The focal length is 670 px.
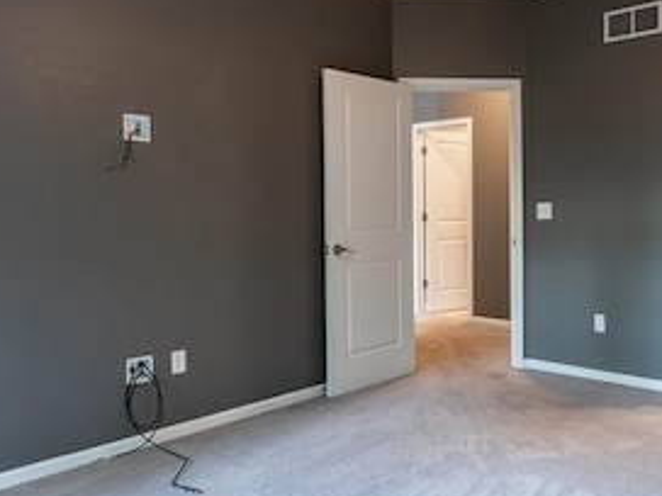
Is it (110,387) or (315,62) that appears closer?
(110,387)

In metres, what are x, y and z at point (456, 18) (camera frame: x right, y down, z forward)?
(0.87, -1.57, 4.42)

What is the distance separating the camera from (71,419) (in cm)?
324

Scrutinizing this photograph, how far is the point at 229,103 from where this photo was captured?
12.1ft

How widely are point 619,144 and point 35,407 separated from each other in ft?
11.0

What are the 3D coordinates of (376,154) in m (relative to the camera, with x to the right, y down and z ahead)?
(0.31, -0.60, 4.24)

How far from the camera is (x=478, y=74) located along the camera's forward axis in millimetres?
4428

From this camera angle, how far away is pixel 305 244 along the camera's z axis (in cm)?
407

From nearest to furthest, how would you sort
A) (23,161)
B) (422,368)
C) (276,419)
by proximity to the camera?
(23,161) → (276,419) → (422,368)

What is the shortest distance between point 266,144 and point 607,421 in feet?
7.78

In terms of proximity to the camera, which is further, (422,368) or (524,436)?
(422,368)

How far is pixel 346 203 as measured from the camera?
4.12 meters

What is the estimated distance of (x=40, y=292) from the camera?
10.3ft

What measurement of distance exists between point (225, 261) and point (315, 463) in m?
1.19

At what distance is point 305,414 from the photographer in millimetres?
3784

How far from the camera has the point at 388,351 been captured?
4363 mm

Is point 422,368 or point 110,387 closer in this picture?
point 110,387

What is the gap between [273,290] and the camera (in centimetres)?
393

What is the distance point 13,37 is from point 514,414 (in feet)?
9.54

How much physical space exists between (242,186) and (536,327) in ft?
7.19

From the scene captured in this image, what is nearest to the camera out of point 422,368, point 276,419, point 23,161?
point 23,161

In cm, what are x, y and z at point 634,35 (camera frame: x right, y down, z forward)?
(186, -131, 378)

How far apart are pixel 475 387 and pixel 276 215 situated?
1.60m
